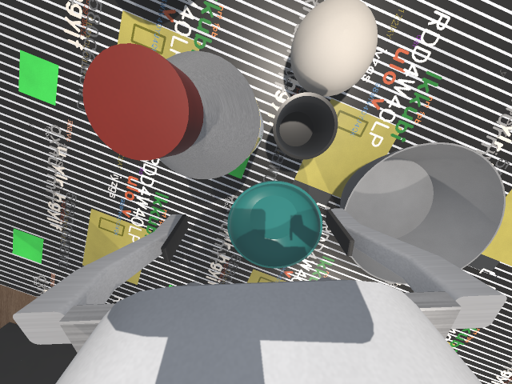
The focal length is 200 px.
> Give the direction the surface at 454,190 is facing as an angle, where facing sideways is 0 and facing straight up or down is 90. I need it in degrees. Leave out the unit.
19
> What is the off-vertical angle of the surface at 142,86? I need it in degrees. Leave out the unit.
90
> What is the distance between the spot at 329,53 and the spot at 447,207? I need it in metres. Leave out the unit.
0.203
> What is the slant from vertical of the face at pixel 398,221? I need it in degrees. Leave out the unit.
90
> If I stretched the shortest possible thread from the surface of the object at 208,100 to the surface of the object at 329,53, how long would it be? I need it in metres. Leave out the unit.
0.041
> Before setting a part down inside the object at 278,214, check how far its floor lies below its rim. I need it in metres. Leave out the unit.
0.026
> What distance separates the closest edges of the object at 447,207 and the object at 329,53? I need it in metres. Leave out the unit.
0.066
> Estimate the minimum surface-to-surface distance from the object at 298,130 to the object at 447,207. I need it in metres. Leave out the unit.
0.039
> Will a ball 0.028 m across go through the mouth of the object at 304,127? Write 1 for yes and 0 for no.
1
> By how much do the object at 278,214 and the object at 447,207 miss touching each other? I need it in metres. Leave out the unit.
0.018
